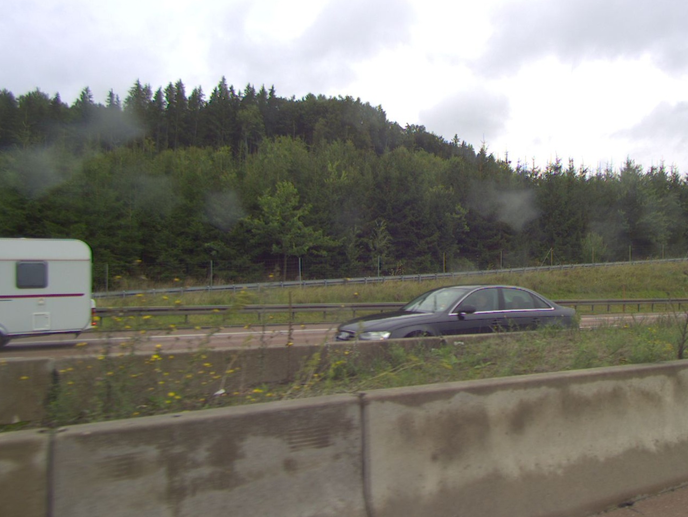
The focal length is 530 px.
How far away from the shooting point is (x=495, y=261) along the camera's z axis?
44449mm

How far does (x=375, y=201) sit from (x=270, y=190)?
811 centimetres

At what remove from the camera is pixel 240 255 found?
115 ft

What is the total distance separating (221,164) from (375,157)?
12.4 m

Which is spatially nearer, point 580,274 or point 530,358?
point 530,358

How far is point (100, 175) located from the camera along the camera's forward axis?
118 feet

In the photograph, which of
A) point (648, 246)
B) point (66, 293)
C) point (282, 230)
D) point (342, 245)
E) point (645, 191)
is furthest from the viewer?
point (648, 246)

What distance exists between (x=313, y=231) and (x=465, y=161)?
1942cm

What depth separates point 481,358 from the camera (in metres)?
4.76

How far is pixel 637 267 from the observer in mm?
40265

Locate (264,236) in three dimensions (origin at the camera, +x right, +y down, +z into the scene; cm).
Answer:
(-521, -138, 3622)

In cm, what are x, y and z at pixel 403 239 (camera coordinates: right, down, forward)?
(492, -151, 4329)

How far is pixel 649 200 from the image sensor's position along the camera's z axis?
167 feet

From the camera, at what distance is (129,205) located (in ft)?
130

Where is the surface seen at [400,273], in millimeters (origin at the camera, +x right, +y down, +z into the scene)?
(3703, 918, 34222)

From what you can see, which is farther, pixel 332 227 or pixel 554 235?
pixel 554 235

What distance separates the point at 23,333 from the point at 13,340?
150 cm

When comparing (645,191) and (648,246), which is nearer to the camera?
(645,191)

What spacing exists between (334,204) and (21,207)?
744 inches

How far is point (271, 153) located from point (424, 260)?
64.6ft

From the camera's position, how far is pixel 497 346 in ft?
16.5

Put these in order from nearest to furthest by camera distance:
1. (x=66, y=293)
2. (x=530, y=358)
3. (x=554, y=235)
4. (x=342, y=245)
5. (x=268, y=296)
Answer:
(x=530, y=358)
(x=66, y=293)
(x=268, y=296)
(x=342, y=245)
(x=554, y=235)

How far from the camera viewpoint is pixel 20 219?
32.4 meters
